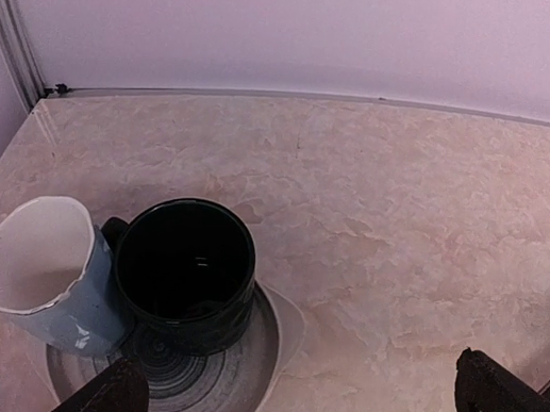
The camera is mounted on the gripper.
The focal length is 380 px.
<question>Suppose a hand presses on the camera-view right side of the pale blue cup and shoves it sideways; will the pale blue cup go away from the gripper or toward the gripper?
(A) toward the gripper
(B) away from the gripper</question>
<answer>(B)</answer>
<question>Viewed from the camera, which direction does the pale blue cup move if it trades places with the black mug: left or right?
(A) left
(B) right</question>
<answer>(B)</answer>
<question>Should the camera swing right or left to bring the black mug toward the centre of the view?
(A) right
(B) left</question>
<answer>(B)</answer>
